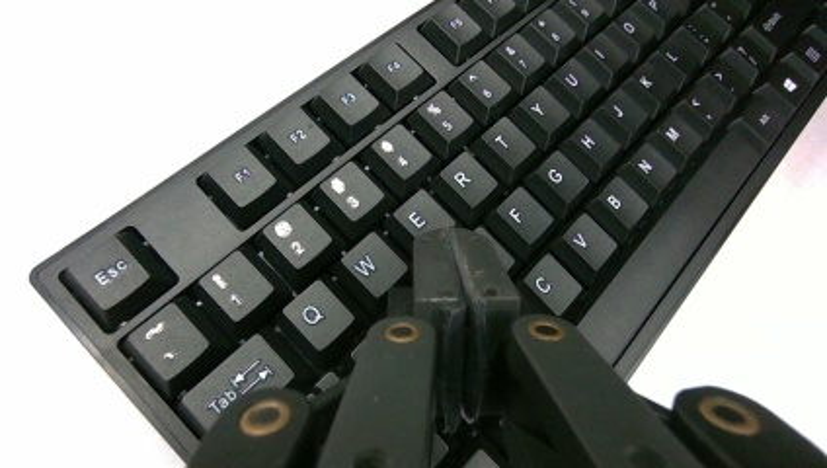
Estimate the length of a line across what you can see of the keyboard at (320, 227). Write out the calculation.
Actual size: about 24.6 cm
Endpoints: (36, 282), (793, 138)
Size in pixels = sqrt((793 - 36)^2 + (282 - 138)^2) = 771 px
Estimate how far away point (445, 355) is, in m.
0.078
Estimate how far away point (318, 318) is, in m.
0.105
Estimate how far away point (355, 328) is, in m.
0.108
